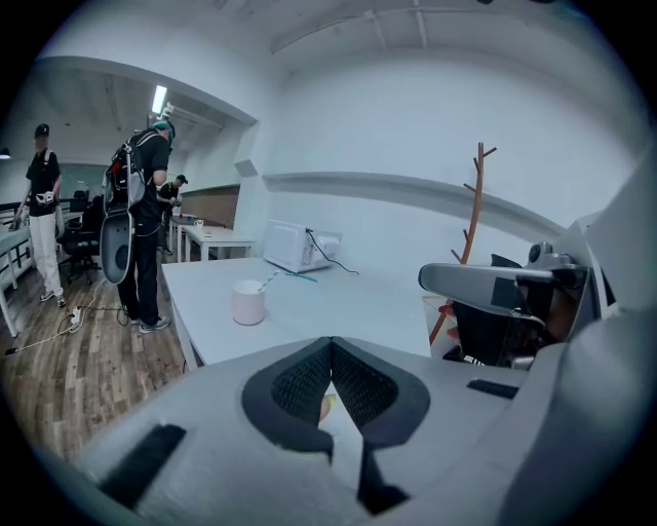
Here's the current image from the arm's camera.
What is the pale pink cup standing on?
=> A white table
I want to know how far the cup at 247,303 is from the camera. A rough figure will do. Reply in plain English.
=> I'd say 13 inches.
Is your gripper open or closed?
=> Your gripper is closed, with its fingertips meeting.
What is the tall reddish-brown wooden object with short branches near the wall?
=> A coat rack
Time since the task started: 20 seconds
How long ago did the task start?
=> The task started 20 seconds ago.
